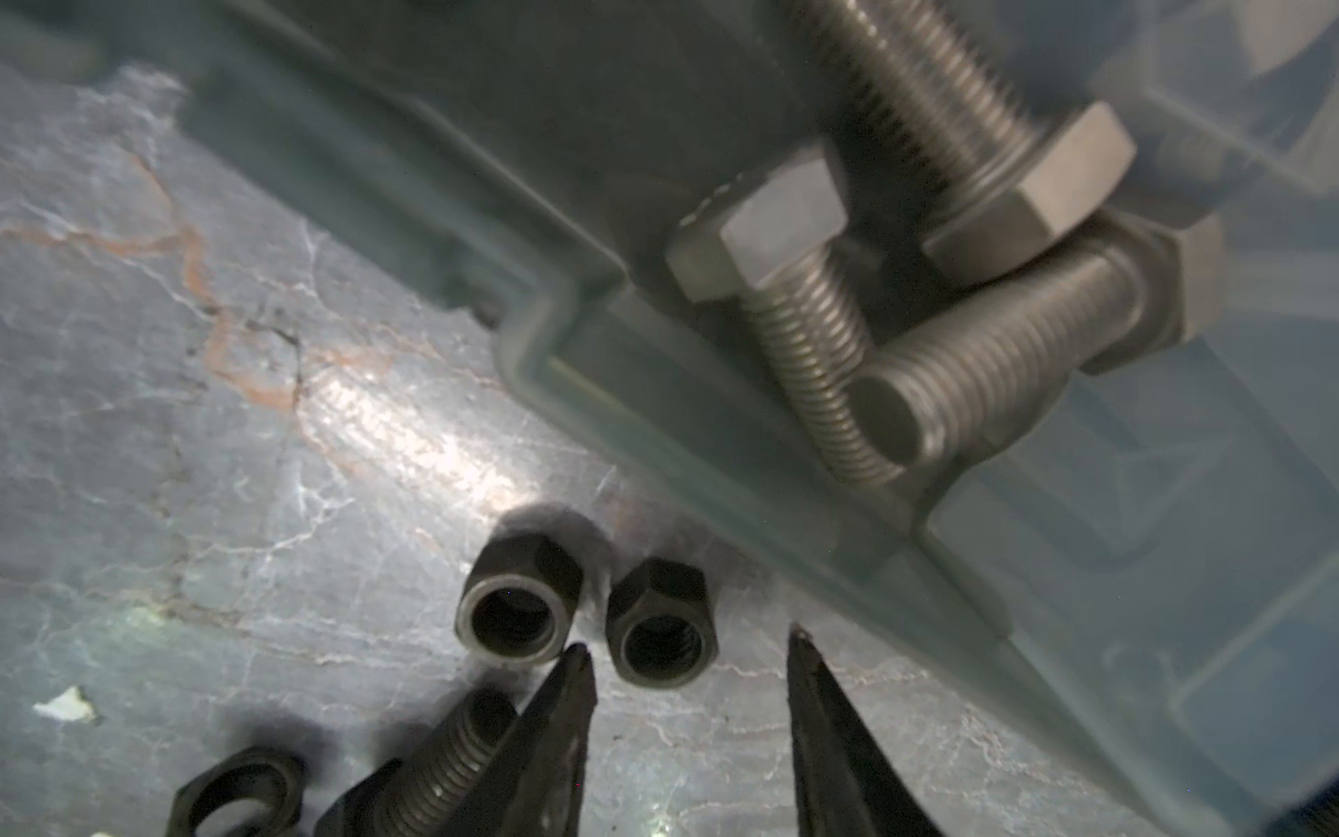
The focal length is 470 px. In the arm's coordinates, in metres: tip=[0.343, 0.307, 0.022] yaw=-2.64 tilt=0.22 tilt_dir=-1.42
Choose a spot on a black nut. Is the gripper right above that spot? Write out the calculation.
Black nut: at (663, 626)
Where the gripper would land: (702, 679)
Offset right in the picture ≈ -0.007 m
Offset up in the picture ≈ 0.006 m
Picture right, in the arm's axes = (cos(yaw), sin(yaw)) = (cos(-2.64), sin(-2.64)) = (-0.877, -0.481)
Picture up, in the arm's axes = (-sin(yaw), cos(yaw)) = (0.481, -0.877)
Move = offset right * picture right + offset up * picture up = -0.007 * (-0.877, -0.481) + 0.006 * (0.481, -0.877) = (0.009, -0.002) m
New position = tip + move = (0.343, 0.307) + (0.009, -0.002) = (0.352, 0.305) m
Distance to move = sqrt(0.009^2 + (-0.002)^2) = 0.009 m
Lined up (within 0.02 m)? 0.009 < 0.02, so yes
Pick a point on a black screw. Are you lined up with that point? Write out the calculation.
Black screw: at (448, 761)
Where the gripper would land: (702, 679)
Offset right in the picture ≈ -0.050 m
Offset up in the picture ≈ -0.014 m
Picture right, in the arm's axes = (cos(yaw), sin(yaw)) = (cos(-2.64), sin(-2.64)) = (-0.877, -0.481)
Picture up, in the arm's axes = (-sin(yaw), cos(yaw)) = (0.481, -0.877)
Move = offset right * picture right + offset up * picture up = -0.050 * (-0.877, -0.481) + (-0.014) * (0.481, -0.877) = (0.037, 0.036) m
New position = tip + move = (0.343, 0.307) + (0.037, 0.036) = (0.380, 0.343) m
Distance to move = sqrt(0.037^2 + 0.036^2) = 0.052 m
Lined up (within 0.02 m)? 0.052 >= 0.02, so no
